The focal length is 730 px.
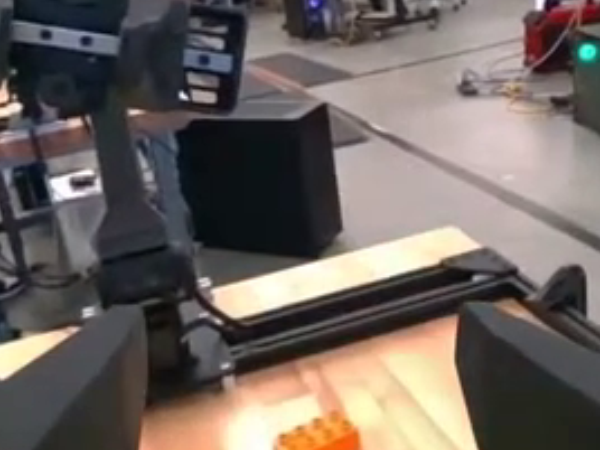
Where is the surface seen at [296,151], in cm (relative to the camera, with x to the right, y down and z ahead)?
(-1.8, -25.9, 252.8)

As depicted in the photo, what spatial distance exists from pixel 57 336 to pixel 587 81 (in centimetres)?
346.1

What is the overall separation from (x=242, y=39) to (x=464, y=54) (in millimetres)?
5208

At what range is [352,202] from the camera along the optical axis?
10.324 ft

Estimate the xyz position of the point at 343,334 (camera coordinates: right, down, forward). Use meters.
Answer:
(0.041, 0.108, 0.724)

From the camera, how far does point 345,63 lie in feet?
17.840

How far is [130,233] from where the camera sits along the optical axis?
2.157 ft

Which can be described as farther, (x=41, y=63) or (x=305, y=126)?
(x=305, y=126)

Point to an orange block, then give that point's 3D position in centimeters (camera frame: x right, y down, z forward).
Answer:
(314, 444), at (1.0, 17.2, 57.1)

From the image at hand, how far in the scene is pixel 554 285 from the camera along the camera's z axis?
2.332 feet

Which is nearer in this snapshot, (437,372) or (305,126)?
(437,372)

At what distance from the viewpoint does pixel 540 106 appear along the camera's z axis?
4134mm

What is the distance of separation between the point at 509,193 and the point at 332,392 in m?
2.554

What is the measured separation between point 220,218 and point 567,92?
7.820 ft

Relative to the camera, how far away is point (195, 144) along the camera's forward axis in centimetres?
269.3

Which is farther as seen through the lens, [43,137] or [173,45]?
[43,137]

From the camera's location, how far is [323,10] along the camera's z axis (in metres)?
5.963

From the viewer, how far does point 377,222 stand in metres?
2.940
